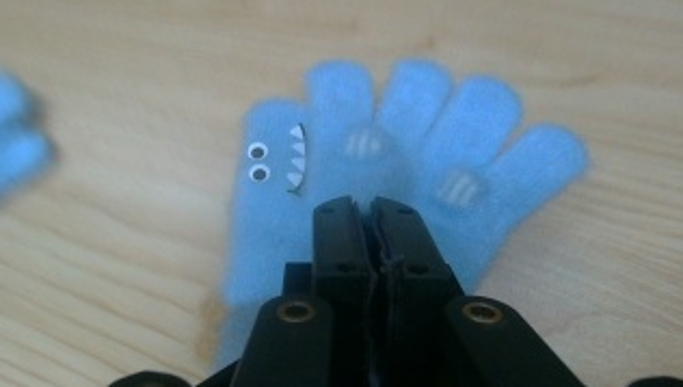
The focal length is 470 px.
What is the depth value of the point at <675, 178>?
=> 17.1 cm
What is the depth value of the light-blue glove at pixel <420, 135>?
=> 17.3 cm
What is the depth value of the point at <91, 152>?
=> 16.9 cm
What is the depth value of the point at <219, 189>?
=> 16.3 cm
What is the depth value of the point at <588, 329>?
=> 14.5 cm
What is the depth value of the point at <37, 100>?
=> 17.9 cm
